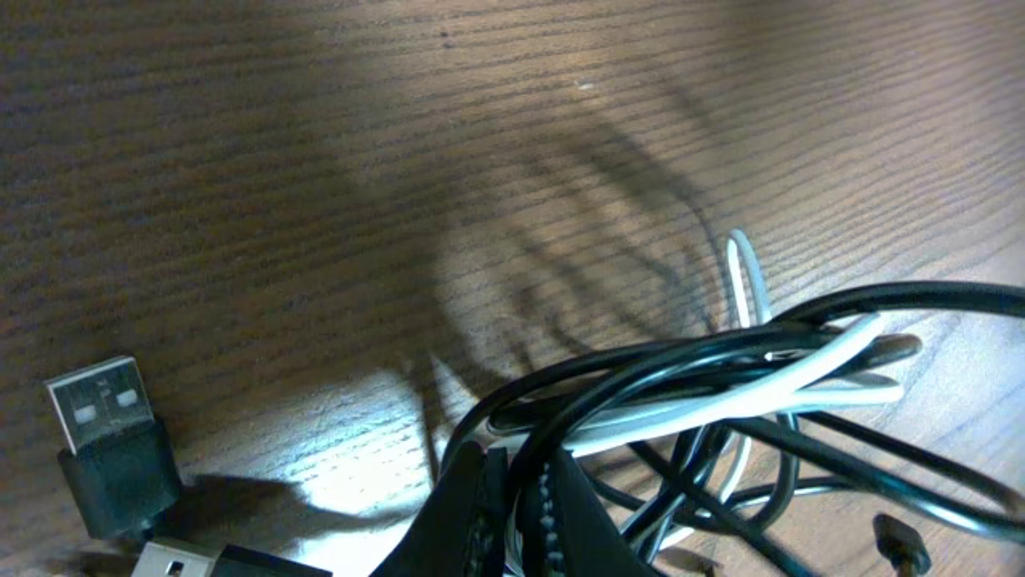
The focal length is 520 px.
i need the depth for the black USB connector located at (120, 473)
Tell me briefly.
The black USB connector located at (120, 473) sits about 9.1 cm away.
